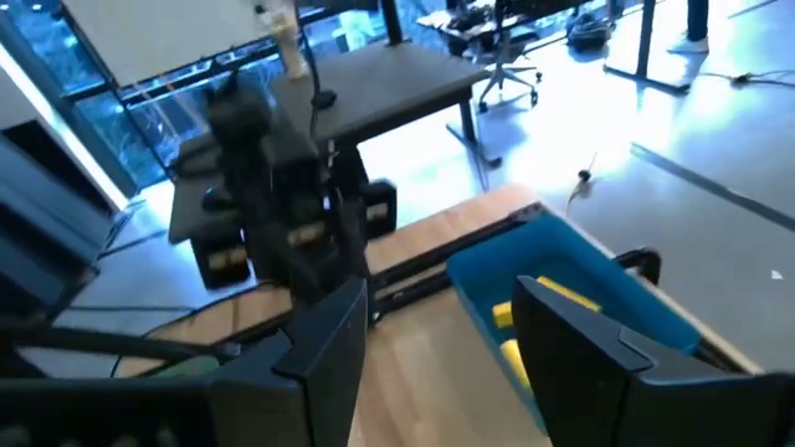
How far must I translate sideways so my jaws align with the yellow block located at (506, 348)?
A: left by 10.9 centimeters B: right by 10.9 centimeters
Answer:
B
Gripper vs the yellow block located at (506, 348) in the camera picture: move up or move down to point straight at it?
A: down B: up
Answer:
A
Distance the end effector must still advance to draw even with the yellow block located at (506, 348)?
A: 101.7 centimeters B: 16.4 centimeters C: 55.4 centimeters D: 30.2 centimeters
Answer:
D
